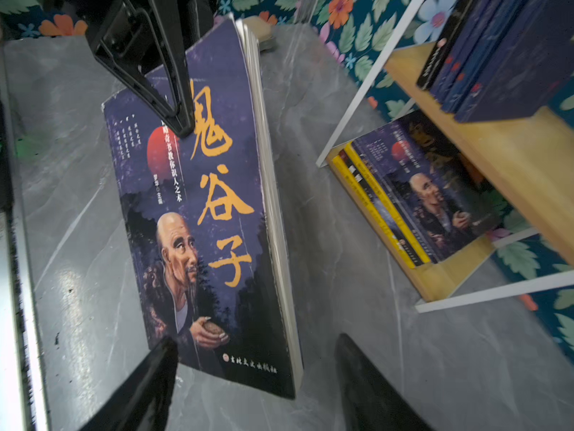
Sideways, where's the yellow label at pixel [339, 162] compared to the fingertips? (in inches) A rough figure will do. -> About 6 in to the right.
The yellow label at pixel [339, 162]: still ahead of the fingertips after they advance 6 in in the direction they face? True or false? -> true
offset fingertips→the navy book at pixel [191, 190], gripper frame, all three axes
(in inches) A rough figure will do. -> About 2 in to the left, 1 in up and 4 in forward.
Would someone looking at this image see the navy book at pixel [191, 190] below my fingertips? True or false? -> False.
